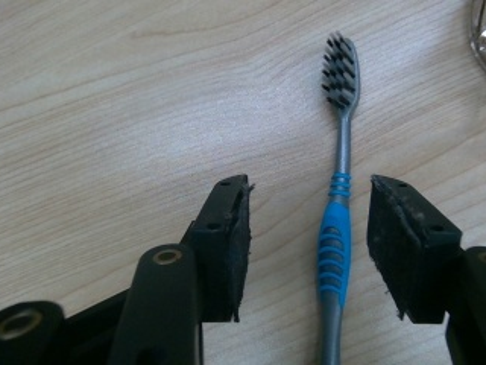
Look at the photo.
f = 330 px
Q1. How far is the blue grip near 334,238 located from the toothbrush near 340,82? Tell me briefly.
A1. About 2.3 inches.

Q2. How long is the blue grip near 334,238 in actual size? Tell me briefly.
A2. 1.3 inches.

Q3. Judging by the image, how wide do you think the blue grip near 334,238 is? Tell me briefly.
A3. Maybe 0.5 inches.

